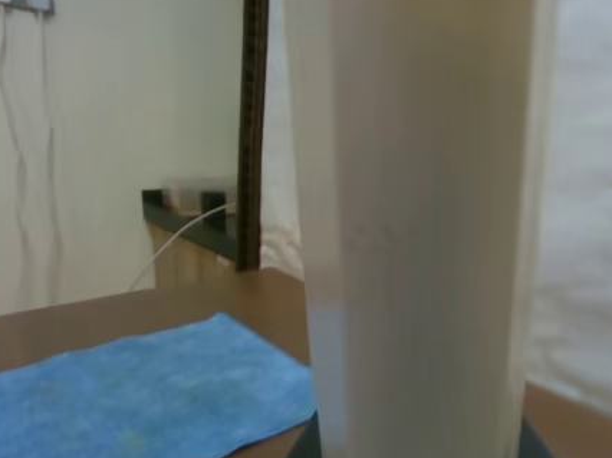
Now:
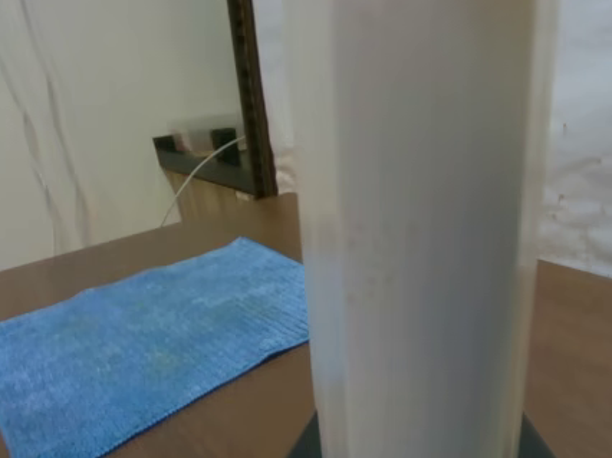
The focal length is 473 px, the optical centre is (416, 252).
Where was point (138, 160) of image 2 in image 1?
[124, 211]
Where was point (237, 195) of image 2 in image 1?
[218, 260]
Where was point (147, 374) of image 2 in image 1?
[116, 455]
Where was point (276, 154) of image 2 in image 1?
[264, 229]
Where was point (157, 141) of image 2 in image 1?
[145, 194]
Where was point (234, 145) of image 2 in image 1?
[223, 210]
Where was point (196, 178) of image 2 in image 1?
[179, 238]
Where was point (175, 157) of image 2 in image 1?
[161, 212]
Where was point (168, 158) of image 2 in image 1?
[154, 213]
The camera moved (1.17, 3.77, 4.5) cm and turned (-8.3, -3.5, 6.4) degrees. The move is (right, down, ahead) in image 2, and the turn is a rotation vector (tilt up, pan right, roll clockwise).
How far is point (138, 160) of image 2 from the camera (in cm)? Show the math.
In image 1: (124, 211)
Lens distortion: small
Without the rotation = (124, 211) rotated by (8.3, 3.5, -6.4) degrees = (151, 174)
Disparity in y = 174 − 160 = 14 px
Pixels from centre = 174 − 252 = -78 px
Depth = (focal length × move down − pixels from centre × move ahead) ÷ disparity = (473 × 3.77 − (-78) × 4.5) ÷ 14 = (1783.21 − (-351)) ÷ 14 = 2134.21 ÷ 14 = 152.4 cm
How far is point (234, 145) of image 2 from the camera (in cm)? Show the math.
In image 1: (223, 210)
Lens distortion: small
Without the rotation = (223, 210) rotated by (8.3, 3.5, -6.4) degrees = (245, 162)
Disparity in y = 162 − 145 = 17 px
Pixels from centre = 162 − 252 = -90 px
Depth = (focal length × move down − pixels from centre × move ahead) ÷ disparity = (473 × 3.77 − (-90) × 4.5) ÷ 17 = (1783.21 − (-405)) ÷ 17 = 2188.21 ÷ 17 = 128.7 cm
